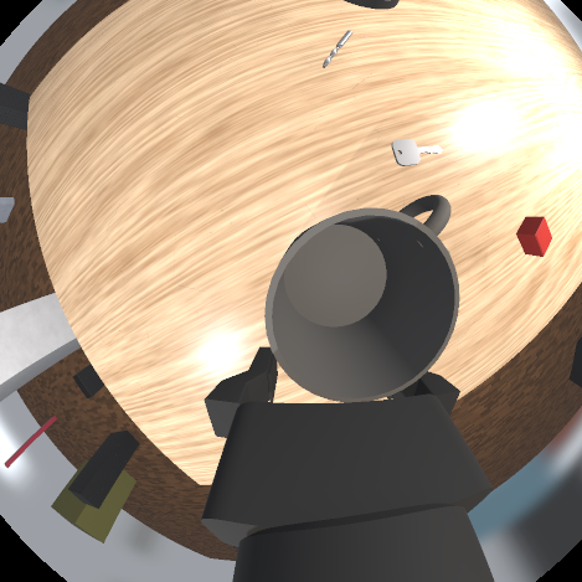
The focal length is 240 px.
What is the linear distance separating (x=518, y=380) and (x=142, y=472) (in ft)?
11.362

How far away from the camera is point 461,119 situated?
0.489 ft

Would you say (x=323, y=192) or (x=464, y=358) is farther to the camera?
(x=464, y=358)

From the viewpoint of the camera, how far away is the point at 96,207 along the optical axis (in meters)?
0.179

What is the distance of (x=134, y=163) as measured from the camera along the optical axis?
0.169 metres

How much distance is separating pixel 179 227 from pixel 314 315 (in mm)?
138

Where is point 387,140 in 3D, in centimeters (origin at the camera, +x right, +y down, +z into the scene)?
(8.2, -12.7, 16.2)

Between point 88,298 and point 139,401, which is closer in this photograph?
point 88,298

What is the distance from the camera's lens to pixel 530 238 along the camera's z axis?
154mm

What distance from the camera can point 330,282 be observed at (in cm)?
18.8

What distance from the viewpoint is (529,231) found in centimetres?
15.4

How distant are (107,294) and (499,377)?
2.075 metres

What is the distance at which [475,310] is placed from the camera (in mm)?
195

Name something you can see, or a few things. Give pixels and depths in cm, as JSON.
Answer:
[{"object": "cube", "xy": [534, 236], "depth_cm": 14.6}, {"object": "mug", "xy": [364, 302], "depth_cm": 19.1}, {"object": "key", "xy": [411, 152], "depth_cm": 16.0}]

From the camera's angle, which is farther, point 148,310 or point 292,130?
point 148,310

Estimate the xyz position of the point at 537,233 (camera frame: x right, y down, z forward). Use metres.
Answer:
(0.253, -0.055, 0.142)

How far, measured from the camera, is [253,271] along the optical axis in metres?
0.191

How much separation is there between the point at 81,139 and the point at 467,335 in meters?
0.493
